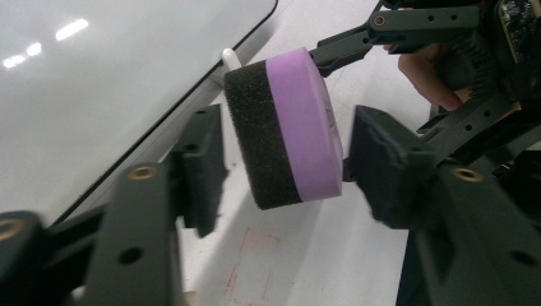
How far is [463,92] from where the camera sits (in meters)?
0.172

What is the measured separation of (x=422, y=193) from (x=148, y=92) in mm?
149

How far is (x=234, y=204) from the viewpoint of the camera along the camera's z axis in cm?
19.0

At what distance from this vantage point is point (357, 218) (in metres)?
0.215

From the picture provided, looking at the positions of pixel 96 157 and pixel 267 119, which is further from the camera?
pixel 96 157

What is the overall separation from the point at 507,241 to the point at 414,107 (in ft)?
0.935

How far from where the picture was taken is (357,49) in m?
0.134

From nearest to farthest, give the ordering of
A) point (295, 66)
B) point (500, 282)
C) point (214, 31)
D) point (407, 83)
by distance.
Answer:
point (500, 282), point (295, 66), point (214, 31), point (407, 83)

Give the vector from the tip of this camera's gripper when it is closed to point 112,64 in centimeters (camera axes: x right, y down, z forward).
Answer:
(-8.6, -4.1, 3.4)

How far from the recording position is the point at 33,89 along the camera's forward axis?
115 mm

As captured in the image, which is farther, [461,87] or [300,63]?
[461,87]

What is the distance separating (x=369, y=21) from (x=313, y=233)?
138mm

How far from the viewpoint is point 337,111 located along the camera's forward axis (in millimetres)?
265

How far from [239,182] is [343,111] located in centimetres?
13.1

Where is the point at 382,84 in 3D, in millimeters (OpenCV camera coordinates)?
(123, -76, 306)

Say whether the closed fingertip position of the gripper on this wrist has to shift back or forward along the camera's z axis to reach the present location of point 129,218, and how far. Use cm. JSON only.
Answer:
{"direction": "back", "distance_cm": 4.8}

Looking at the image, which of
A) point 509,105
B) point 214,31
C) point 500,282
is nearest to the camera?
point 500,282

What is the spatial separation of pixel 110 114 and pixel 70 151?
0.026 m

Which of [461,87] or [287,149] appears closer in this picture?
[287,149]

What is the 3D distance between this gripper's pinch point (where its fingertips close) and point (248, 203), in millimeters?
96

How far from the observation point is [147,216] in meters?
0.060

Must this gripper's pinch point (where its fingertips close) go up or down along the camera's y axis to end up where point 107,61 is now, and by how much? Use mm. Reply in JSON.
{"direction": "up", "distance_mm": 42}

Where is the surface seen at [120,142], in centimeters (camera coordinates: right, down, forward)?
(-8.2, -0.6, 15.1)

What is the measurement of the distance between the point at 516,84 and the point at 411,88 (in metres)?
0.207

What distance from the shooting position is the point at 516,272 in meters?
0.047

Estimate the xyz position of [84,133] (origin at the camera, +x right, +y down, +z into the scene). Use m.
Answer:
(-0.091, -0.010, 0.135)

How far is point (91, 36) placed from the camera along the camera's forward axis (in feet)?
0.430
